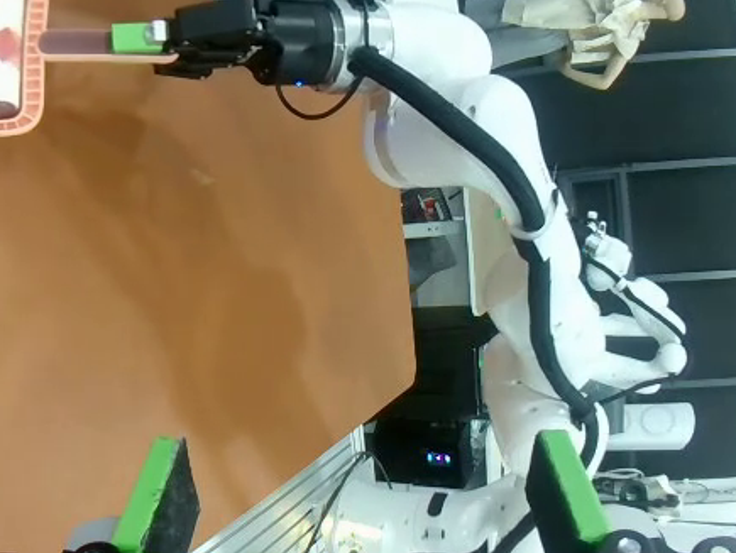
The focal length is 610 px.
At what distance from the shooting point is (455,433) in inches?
85.68

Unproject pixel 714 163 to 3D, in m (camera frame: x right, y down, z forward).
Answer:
(2.152, -0.703, 3.347)

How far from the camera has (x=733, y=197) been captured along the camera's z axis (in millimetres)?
3339

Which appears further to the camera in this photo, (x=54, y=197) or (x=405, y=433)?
(x=405, y=433)

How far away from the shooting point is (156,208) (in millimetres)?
547

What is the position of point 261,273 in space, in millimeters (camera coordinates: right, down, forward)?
(-124, -4, 706)

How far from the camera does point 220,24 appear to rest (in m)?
0.407

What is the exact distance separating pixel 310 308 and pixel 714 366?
3.615 m

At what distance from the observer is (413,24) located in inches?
19.72

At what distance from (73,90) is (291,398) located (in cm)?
45.5

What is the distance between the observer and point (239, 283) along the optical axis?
0.666m

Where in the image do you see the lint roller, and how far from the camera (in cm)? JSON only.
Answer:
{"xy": [2, 49], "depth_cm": 34.5}

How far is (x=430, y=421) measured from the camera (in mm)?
2208

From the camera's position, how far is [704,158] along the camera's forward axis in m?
3.372

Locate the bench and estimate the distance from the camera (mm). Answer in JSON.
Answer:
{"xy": [70, 305], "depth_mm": 442}

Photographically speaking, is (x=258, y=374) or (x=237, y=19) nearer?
(x=237, y=19)

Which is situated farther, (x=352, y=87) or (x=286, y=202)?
(x=286, y=202)

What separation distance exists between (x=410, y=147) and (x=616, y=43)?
2.367 meters

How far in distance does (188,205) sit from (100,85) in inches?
6.12
